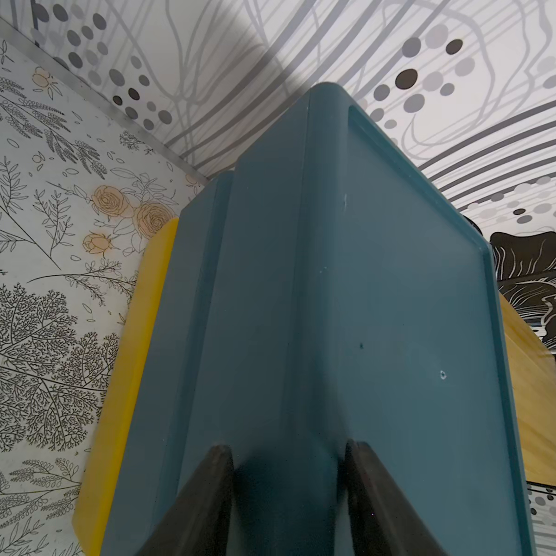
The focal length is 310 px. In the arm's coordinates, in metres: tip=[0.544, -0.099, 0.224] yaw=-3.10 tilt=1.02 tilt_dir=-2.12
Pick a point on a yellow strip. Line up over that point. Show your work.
Yellow strip: at (94, 476)
Spot straight below the gripper: (284, 456)
Error right in the picture ~ -0.007 m
Error up in the picture ~ -0.033 m
Picture right, in the arm's axes = (cos(yaw), sin(yaw)) = (cos(-3.10), sin(-3.10)) = (-0.999, -0.042)
Picture up, in the arm's axes = (-sin(yaw), cos(yaw)) = (0.042, -0.999)
Move = error right * picture right + error up * picture up = -0.007 * (-0.999, -0.042) + (-0.033) * (0.042, -0.999) = (0.006, 0.033) m
New position = tip + move = (0.544, -0.099) + (0.006, 0.033) = (0.550, -0.066) m
Distance to move = sqrt(0.006**2 + 0.033**2) = 0.034 m
Lined up before the move (within 0.02 m)? 0.034 >= 0.02, so no
